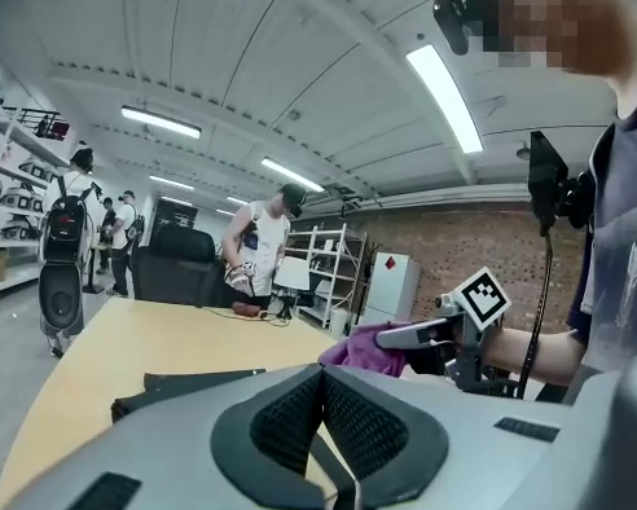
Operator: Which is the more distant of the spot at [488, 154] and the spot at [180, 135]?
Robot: spot at [180, 135]
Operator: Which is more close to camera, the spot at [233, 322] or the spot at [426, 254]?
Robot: spot at [233, 322]
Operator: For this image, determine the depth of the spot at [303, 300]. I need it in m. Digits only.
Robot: 3.54
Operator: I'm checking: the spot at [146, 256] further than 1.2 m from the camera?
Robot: No
